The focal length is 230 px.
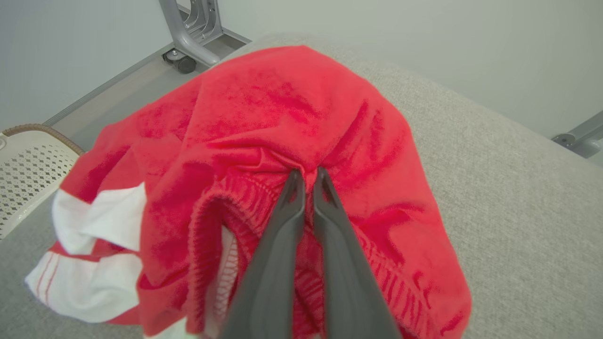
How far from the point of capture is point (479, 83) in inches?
19.18

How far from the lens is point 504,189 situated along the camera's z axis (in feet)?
0.62

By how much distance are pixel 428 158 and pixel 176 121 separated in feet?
0.65

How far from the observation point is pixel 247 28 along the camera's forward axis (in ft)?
2.36

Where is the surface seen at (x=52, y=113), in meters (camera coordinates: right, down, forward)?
(-0.587, -0.113, 0.512)

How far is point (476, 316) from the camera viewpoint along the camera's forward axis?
0.14m

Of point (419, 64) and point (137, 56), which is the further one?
point (137, 56)

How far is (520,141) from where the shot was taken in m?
0.23

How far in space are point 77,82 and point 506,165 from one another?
0.82 metres

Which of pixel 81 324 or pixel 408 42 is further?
pixel 408 42

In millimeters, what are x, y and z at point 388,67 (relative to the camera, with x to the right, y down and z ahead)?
(108, -117, 282)

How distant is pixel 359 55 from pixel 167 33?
0.65 meters

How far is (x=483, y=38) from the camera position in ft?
1.41

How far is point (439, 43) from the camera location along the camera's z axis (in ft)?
1.57

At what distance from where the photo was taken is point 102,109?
2.219 feet

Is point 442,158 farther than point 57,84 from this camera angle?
No

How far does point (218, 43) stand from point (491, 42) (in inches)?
32.23
